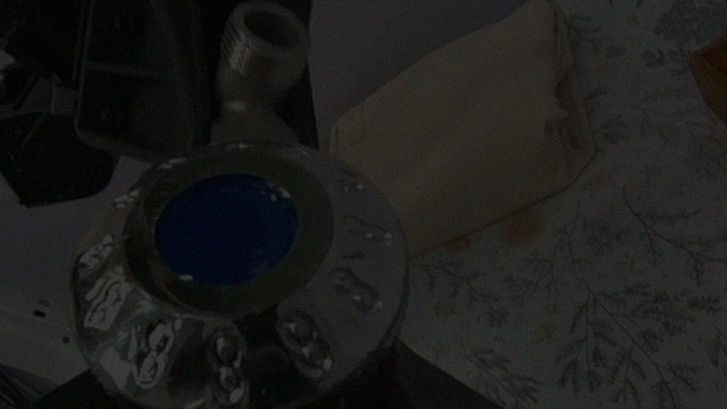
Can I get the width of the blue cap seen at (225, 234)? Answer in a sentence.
It's about 1.8 cm across.
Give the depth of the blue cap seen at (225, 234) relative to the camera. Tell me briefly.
Looks like 8.7 cm.
